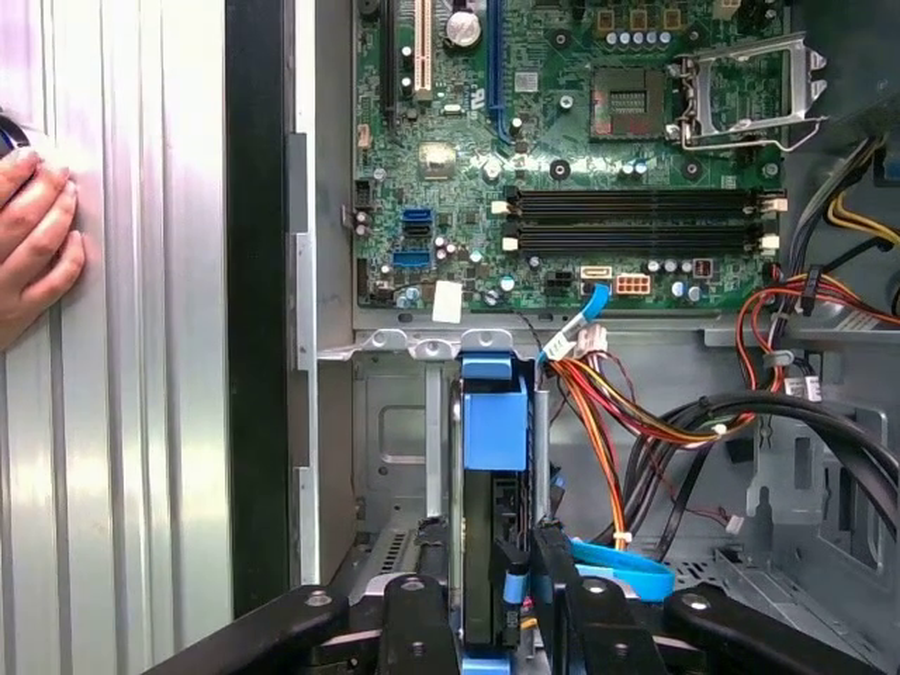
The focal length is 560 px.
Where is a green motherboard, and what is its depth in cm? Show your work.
Pixel: (549, 106)
Edges: (356, 156), (779, 156)
Apparent size = 779 - 356 = 423 px
Actual size ≈ 24.4 cm
Distance from the camera = focal length · actual size / apparent size = 560 · 24.4 / 423 = 32.3 cm
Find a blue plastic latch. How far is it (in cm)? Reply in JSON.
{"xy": [651, 580], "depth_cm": 16.5}
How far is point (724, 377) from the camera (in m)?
0.333
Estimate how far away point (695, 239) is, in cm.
31.5
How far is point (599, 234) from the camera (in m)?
0.318
